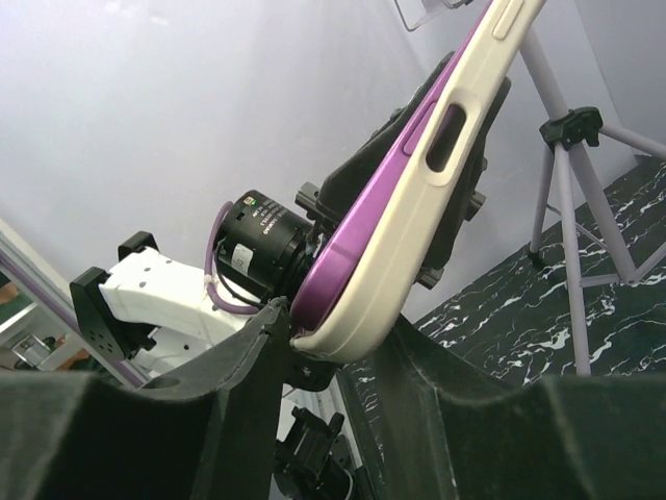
What's the depth to pixel (369,98)? -> 70.7 centimetres
Please compute the straight-line distance between pixel (565,357) and pixel (365,20). -> 59.6 centimetres
Does pixel (604,147) appear deeper in the image than pixel (250,401)? -> Yes
What's the as-the-crow-flies distance from pixel (250,401) to pixel (604,147)? -> 94.3 centimetres
Work out how far pixel (365,20) is from the camera's viewpoint. -> 67.2 centimetres
Depth reading at pixel (164,179)? -> 69.1 centimetres
Let me check the distance from pixel (369,98) to pixel (164,179). -> 37.9 centimetres
How far is pixel (565,357) from where the picture was taken? -> 52.2 centimetres
